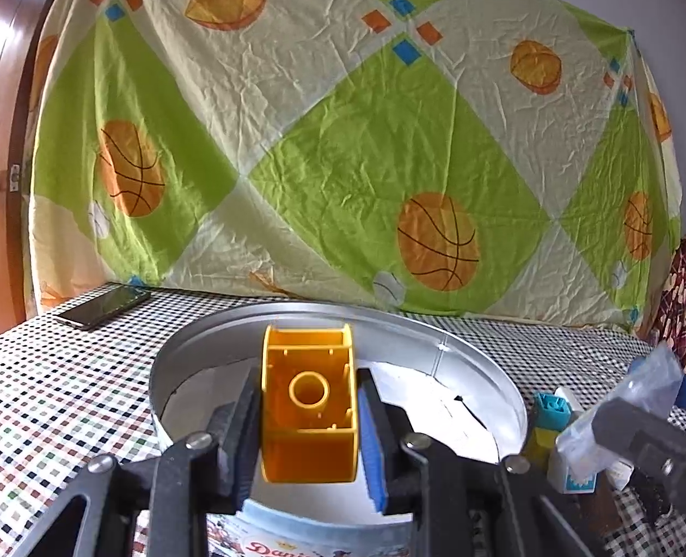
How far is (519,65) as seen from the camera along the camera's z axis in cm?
46.1

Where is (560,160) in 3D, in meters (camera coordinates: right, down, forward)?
(0.421, -0.227, 0.509)

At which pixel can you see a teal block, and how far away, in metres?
[550, 405], 0.247 metres

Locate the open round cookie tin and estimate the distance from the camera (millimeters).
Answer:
[476, 357], 278 millimeters

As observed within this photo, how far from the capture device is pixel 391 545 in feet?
0.337

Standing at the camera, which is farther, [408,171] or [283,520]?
[408,171]

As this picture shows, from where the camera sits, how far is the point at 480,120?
0.481m

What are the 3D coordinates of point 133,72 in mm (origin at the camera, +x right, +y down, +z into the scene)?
(-337, -355, 397)

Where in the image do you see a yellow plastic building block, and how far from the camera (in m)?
(311, 444), 0.099 m

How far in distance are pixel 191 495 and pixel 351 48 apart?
1.839 ft

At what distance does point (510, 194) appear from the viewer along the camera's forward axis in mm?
516

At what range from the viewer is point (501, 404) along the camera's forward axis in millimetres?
229

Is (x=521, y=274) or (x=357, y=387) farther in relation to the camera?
(x=521, y=274)

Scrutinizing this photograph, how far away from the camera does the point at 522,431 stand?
168 mm

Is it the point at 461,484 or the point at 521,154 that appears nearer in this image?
the point at 461,484

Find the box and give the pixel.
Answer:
(574, 477)

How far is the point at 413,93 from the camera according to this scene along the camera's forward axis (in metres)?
0.462

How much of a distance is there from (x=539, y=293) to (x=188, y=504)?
2.198ft

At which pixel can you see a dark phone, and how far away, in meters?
(103,305), 0.392 meters

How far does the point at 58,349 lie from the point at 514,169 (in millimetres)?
715

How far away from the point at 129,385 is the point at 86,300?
27.6 centimetres

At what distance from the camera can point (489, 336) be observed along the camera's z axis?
50.8 centimetres
